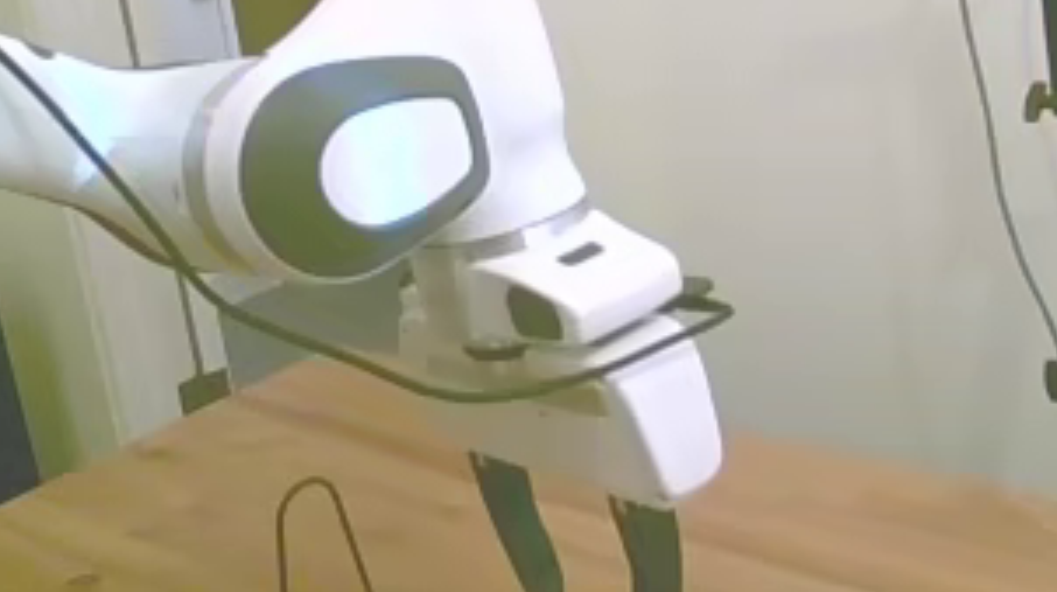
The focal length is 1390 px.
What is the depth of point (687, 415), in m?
0.587
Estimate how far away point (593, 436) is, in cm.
61.3
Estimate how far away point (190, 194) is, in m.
0.565
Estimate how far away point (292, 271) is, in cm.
54.9
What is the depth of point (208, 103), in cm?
56.4
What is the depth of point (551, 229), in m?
0.610
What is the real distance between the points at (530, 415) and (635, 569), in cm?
8.5
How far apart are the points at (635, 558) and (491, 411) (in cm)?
9.9
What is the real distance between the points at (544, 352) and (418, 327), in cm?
12.0
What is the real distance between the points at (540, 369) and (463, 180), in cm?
11.4
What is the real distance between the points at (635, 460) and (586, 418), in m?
0.032
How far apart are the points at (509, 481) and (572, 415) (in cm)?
10.0
